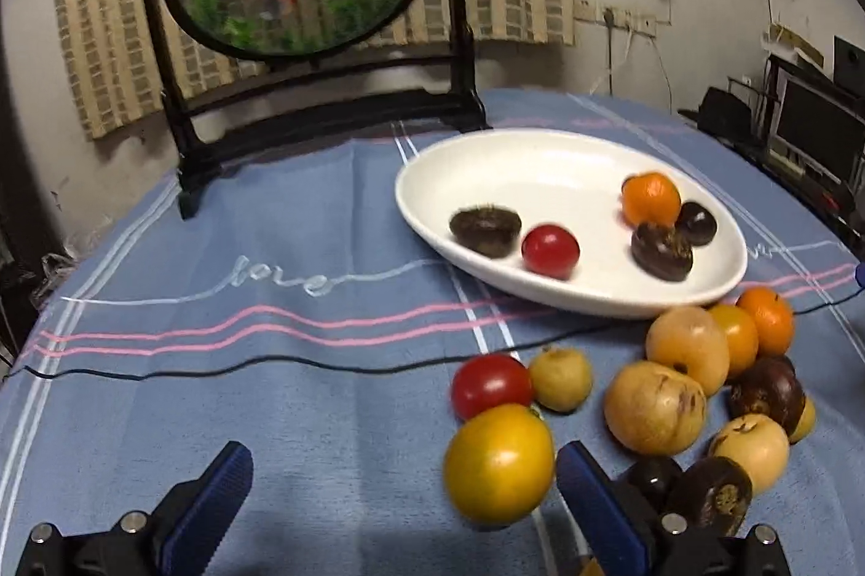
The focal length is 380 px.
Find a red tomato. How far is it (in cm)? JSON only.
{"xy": [489, 380], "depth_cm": 13.9}
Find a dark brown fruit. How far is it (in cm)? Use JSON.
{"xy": [489, 230], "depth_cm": 20.1}
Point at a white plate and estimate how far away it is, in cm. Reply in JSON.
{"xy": [554, 177], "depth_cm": 28.9}
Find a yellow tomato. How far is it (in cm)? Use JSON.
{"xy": [499, 463], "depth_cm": 10.5}
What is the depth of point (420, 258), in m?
0.230
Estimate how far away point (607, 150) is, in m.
0.289
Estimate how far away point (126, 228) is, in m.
0.324
